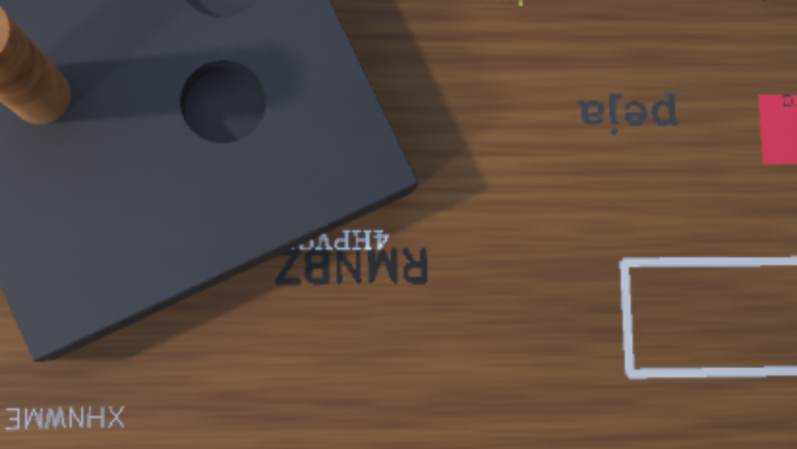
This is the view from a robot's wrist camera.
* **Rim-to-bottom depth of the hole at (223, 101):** 0.010 m
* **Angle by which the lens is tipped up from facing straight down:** 10°
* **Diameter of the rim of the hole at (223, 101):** 0.026 m
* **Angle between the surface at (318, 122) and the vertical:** 90°
